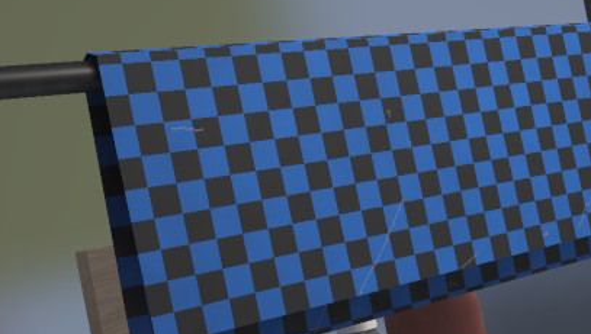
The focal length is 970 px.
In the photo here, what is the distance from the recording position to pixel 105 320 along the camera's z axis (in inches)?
109.67

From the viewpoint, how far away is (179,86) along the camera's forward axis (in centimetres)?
32.3

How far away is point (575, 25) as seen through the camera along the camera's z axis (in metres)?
0.437

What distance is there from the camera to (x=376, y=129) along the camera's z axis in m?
0.364

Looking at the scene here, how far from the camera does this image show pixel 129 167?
30.8cm

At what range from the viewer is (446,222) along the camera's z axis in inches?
14.71
